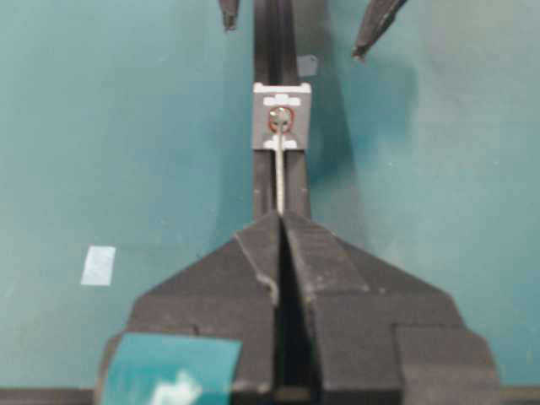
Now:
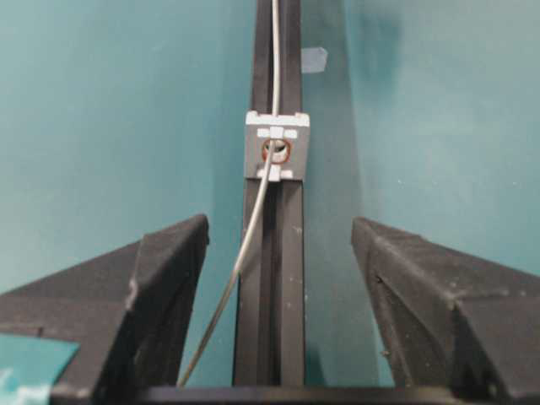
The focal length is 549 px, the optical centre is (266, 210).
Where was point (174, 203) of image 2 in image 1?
[183, 187]
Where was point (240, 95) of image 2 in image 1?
[240, 96]
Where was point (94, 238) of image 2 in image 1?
[109, 218]
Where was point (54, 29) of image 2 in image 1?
[65, 44]
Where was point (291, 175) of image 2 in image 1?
[294, 145]
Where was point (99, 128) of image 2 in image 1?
[111, 125]
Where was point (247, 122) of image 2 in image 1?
[255, 91]
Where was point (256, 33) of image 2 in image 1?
[255, 33]
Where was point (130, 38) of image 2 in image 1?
[136, 50]
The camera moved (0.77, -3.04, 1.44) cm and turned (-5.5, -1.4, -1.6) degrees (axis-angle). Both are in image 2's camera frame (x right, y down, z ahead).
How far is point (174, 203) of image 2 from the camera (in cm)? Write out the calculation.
In image 1: (183, 187)
Lens distortion: small
Without the rotation = (183, 187) rotated by (5.5, 1.4, 1.6) degrees = (197, 132)
Parallax in y = 132 - 203 = -71 px
Pixels from centre = 132 - 210 = -78 px
Depth = (focal length * move down - pixels from centre * move ahead) / parallax = (549 * (-3.04) - (-78) * 1.44) / (-71) = (-1668.96 - (-112.32)) / (-71) = -1556.64 / (-71) = 21.9 cm
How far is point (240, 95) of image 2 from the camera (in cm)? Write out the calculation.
In image 1: (240, 96)
Lens distortion: small
Without the rotation = (240, 96) rotated by (5.5, 1.4, 1.6) degrees = (257, 39)
Parallax in y = 39 - 95 = -56 px
Pixels from centre = 39 - 210 = -171 px
Depth = (focal length * move down - pixels from centre * move ahead) / parallax = (549 * (-3.04) - (-171) * 1.44) / (-56) = (-1668.96 - (-246.24)) / (-56) = -1422.72 / (-56) = 25.4 cm
